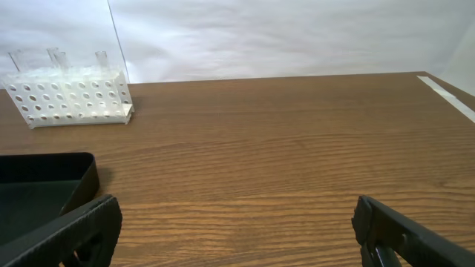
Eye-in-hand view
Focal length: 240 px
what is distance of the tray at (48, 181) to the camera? 0.329m
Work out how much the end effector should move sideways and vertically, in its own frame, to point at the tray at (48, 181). left 0.260m and down 0.137m
